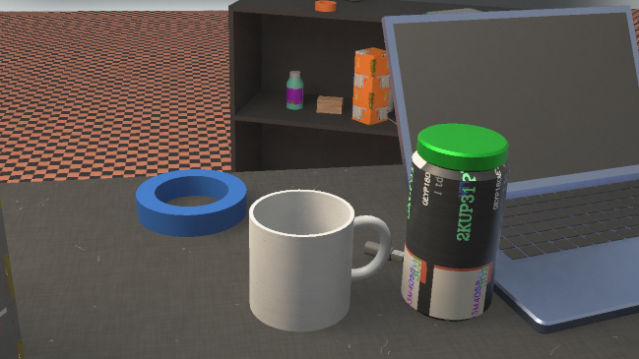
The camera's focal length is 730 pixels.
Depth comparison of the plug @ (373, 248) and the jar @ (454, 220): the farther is the plug.
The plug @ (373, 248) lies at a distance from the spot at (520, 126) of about 254 mm.
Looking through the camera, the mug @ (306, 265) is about 555 mm away.
